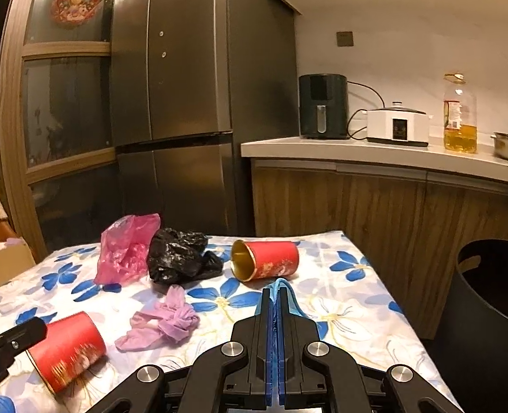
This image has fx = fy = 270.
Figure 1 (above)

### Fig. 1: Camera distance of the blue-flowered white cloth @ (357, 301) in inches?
12.5

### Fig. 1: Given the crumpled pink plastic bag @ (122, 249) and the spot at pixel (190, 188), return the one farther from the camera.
spot at pixel (190, 188)

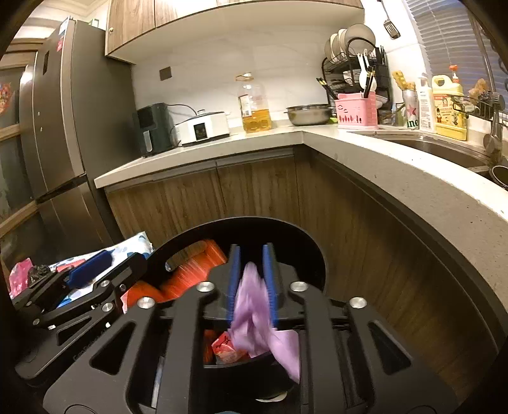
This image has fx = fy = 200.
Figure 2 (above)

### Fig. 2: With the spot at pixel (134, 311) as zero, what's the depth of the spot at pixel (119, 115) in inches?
33.8

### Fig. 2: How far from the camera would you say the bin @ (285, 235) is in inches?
10.2

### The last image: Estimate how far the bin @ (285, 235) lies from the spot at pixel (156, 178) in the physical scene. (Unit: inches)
26.5

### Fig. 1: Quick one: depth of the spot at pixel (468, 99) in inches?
30.2

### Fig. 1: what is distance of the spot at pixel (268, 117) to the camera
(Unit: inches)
44.3

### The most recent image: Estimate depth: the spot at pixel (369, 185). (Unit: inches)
11.6

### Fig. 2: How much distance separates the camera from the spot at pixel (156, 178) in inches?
29.2

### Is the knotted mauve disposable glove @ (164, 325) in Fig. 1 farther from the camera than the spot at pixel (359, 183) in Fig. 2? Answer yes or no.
no

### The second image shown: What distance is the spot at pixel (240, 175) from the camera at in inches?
28.9

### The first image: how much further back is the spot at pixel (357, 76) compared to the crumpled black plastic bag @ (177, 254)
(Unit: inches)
32.1

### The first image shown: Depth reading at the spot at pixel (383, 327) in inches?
10.3

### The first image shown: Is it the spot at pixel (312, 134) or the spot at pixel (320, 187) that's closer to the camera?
spot at pixel (320, 187)

